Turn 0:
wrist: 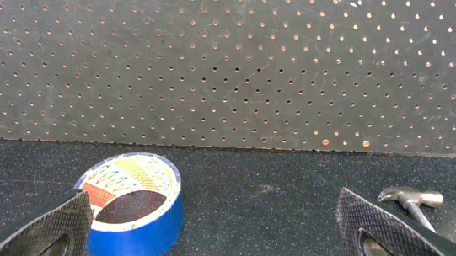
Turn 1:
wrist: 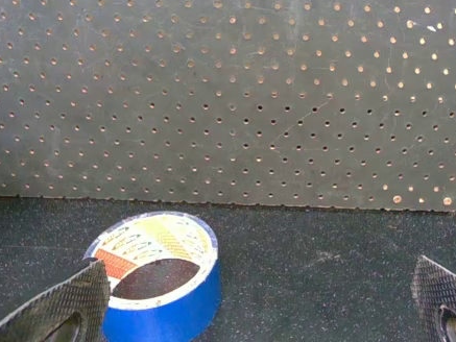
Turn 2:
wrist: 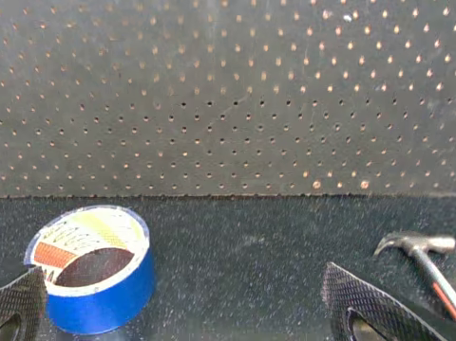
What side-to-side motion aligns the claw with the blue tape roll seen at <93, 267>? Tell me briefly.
From here, 8.3 centimetres left.
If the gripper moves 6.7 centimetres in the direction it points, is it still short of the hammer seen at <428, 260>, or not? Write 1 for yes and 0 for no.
1
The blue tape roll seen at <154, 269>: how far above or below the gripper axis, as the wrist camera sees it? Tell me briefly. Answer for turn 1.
Just 14.4 centimetres down.
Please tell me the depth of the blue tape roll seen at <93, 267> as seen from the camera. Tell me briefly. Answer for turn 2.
Approximately 27.5 centimetres.
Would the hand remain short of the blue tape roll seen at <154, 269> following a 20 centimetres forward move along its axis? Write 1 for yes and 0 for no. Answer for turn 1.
0
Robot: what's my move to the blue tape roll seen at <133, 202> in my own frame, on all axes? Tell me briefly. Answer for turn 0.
About 8.6 centimetres left, 14.5 centimetres down and 12.9 centimetres forward.
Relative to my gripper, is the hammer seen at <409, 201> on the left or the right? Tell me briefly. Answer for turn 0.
Right for the hammer seen at <409, 201>.
